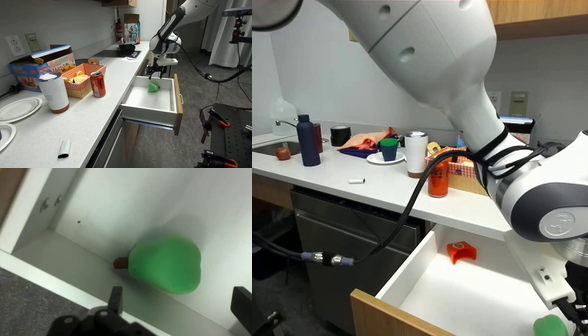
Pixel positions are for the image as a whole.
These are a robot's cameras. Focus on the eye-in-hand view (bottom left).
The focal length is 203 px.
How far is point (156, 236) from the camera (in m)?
0.251
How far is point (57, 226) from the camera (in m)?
0.233
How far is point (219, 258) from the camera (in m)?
0.273
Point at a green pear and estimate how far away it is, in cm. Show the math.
Location: (165, 265)
Edge pixels: (128, 265), (200, 265)
Apparent span = 200 - 128 = 72 px
Real span ≈ 7.8 cm
Depth = focal length × real span / apparent span = 203 × 7.8 / 72 = 22.0 cm
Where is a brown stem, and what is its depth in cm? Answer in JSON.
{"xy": [121, 263], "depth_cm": 23.9}
